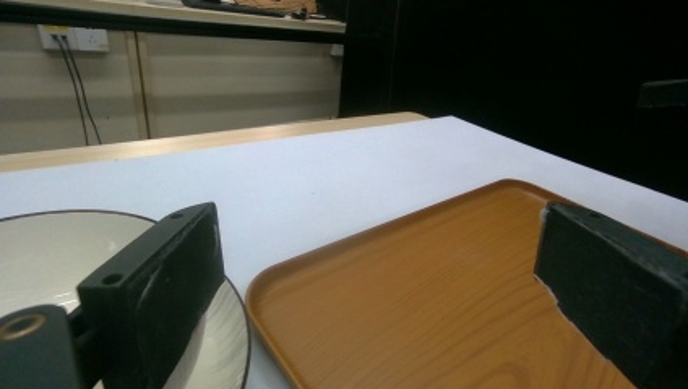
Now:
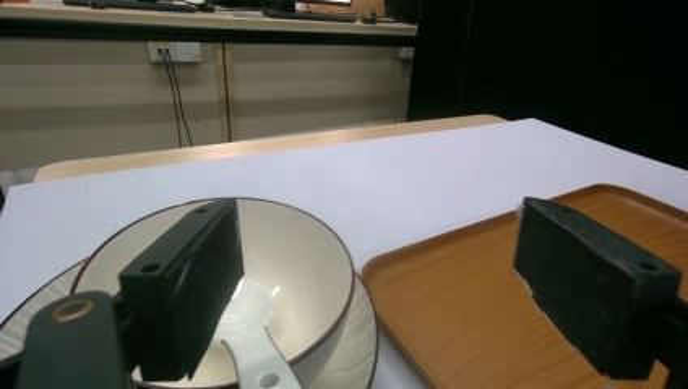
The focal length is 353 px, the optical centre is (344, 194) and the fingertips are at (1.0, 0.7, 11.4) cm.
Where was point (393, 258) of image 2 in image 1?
[291, 267]
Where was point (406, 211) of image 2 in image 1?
[314, 213]
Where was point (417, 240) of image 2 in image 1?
[322, 245]
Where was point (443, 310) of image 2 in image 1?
[340, 322]
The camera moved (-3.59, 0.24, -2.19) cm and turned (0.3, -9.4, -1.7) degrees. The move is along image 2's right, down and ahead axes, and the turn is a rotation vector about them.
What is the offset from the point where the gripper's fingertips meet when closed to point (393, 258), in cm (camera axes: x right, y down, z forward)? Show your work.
Match in image 1: (291, 267)
Lens distortion: small
Corrected for the turn = (291, 267) rotated by (-0.3, 9.4, 1.7) degrees = (347, 267)
Shift in x = 347 - 393 = -46 px
Pixels from centre = 347 - 344 = 3 px
Depth = (focal length · move right - pixels from centre · move ahead) / shift = (353 · (-3.59) - 3 · (-2.19)) / (-46) = (-1267.27 - (-6.57)) / (-46) = -1260.7 / (-46) = 27.4 cm
Right of the camera = (x - centre x) · depth / focal length = (393 - 344) · 27.4 / 353 = 3.8 cm
Down from the camera = (y - centre y) · depth / focal length = (258 - 194) · 27.4 / 353 = 5.0 cm
Offset = (right, down, depth) - fingertips = (3.8, 5.0, 27.4) - (1.0, 0.7, 11.4) = (2.8, 4.3, 16.0) cm
Between the fingers? no
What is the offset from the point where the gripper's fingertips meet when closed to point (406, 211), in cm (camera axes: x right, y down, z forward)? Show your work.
Match in image 1: (314, 213)
Lens distortion: small
Corrected for the turn = (314, 213) rotated by (-0.3, 9.4, 1.7) degrees = (371, 215)
Shift in x = 371 - 406 = -35 px
Pixels from centre = 371 - 344 = 27 px
Depth = (focal length · move right - pixels from centre · move ahead) / shift = (353 · (-3.59) - 27 · (-2.19)) / (-35) = (-1267.27 - (-59.13)) / (-35) = -1208.14 / (-35) = 34.5 cm
Right of the camera = (x - centre x) · depth / focal length = (406 - 344) · 34.5 / 353 = 6.1 cm
Down from the camera = (y - centre y) · depth / focal length = (211 - 194) · 34.5 / 353 = 1.7 cm
Offset = (right, down, depth) - fingertips = (6.1, 1.7, 34.5) - (1.0, 0.7, 11.4) = (5.1, 1.0, 23.1) cm
Between the fingers? no
